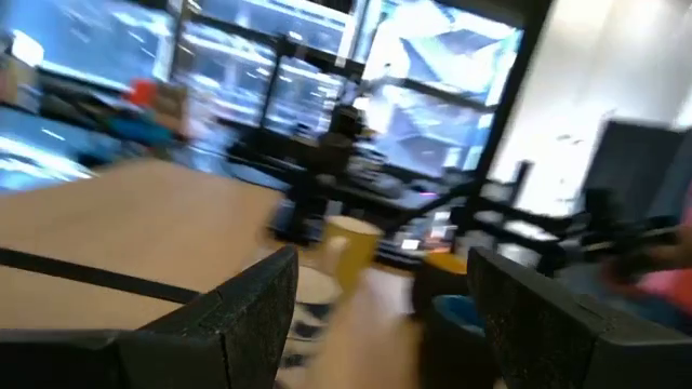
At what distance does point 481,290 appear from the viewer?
0.096 metres

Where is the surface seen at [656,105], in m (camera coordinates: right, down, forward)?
(2.856, -0.864, 3.213)

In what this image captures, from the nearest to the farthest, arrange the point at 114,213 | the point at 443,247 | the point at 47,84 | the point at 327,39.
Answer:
1. the point at 114,213
2. the point at 443,247
3. the point at 47,84
4. the point at 327,39

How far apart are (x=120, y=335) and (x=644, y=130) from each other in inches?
148.15

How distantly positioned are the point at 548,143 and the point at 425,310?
11.085ft

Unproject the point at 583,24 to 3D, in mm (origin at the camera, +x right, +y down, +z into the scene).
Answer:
(2130, -1586, 3148)

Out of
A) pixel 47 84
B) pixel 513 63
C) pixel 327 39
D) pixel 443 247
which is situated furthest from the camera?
pixel 327 39

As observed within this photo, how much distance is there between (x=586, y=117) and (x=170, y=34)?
396.5 centimetres

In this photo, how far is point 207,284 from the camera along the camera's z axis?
232mm

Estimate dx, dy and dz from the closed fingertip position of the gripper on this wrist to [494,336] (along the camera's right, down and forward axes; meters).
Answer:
(0.027, 0.016, -0.020)

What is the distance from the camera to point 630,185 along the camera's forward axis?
9.191 ft

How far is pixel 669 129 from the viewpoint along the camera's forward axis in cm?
267.6

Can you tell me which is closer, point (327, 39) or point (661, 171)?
point (661, 171)

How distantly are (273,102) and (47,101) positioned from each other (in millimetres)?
1348

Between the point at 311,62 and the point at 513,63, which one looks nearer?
the point at 513,63

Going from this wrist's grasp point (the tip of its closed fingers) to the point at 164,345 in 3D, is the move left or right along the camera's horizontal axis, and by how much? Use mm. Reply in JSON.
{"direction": "left", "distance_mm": 33}

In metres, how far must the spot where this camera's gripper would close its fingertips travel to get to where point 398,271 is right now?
0.722

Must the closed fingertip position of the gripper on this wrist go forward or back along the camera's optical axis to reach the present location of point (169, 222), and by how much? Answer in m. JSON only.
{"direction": "forward", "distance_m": 0.204}

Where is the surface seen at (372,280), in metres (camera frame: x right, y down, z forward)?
(0.047, 0.167, 0.711)

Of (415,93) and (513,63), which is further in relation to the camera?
(415,93)

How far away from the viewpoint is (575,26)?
3.154 metres

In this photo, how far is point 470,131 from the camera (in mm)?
3852

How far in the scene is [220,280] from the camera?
243mm

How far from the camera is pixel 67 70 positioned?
3.179 metres

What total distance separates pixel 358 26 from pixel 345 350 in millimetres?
3512

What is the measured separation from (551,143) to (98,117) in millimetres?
3619

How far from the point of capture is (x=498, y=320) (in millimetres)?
87
